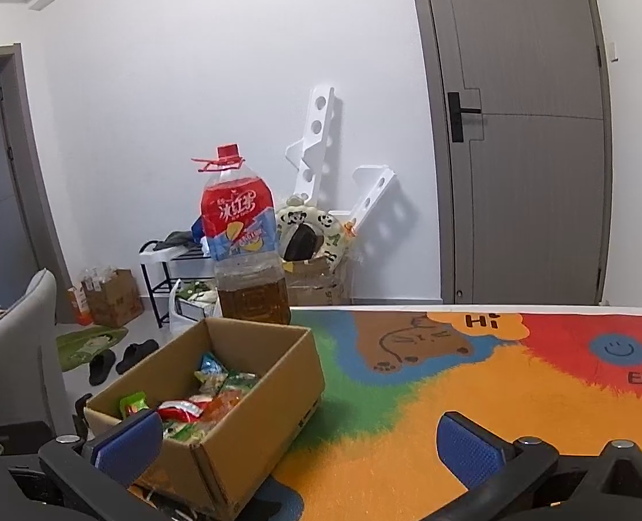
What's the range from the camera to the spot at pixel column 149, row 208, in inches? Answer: 96in.
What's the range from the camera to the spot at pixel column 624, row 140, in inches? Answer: 58in.
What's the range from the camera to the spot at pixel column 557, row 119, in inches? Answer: 67in.
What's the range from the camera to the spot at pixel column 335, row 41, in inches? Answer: 73in.
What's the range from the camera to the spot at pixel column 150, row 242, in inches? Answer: 96in.
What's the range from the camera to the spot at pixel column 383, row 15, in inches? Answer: 69in.
